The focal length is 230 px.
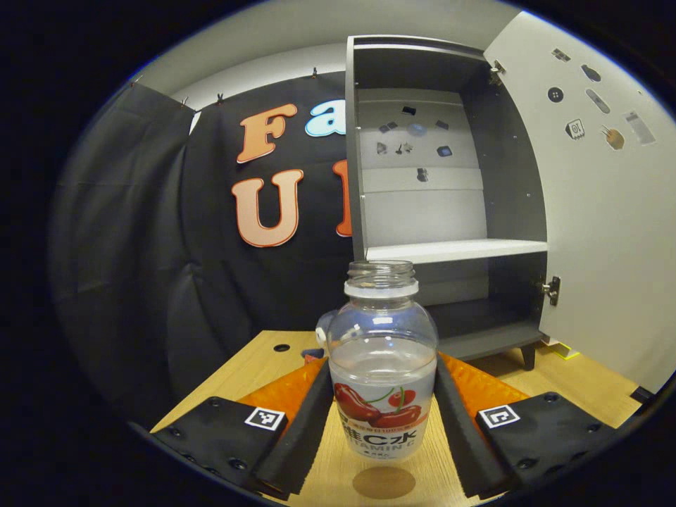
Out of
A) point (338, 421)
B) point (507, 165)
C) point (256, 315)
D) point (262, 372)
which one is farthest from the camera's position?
point (256, 315)

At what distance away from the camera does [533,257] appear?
0.332 m

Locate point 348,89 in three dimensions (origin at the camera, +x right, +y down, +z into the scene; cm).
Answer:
(0.0, -32.9, 29.7)

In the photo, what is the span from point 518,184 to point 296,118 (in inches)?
36.20

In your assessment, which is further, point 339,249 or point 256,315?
point 256,315

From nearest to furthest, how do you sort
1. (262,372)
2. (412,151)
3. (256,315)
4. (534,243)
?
1. (534,243)
2. (262,372)
3. (412,151)
4. (256,315)

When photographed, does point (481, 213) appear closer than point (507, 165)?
No

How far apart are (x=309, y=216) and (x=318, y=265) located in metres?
0.209

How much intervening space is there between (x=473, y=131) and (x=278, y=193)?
752mm

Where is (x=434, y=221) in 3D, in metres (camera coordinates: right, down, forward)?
(0.270, -0.105, 0.589)

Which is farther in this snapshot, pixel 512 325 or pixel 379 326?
pixel 512 325

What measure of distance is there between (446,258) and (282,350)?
62.3cm

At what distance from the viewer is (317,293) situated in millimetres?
843

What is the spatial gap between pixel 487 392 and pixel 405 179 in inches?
24.65

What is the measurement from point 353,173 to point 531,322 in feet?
1.623

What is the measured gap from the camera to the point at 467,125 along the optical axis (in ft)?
1.799

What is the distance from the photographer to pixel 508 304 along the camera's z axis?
440 mm

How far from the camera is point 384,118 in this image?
59.7 cm

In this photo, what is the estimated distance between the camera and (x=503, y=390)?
0.217 feet

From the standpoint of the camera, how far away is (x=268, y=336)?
31.09 inches

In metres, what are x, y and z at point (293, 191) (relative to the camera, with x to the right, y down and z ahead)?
(-0.179, -0.266, 0.828)

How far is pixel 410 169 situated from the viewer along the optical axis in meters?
0.591

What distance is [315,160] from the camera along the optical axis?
0.814 m
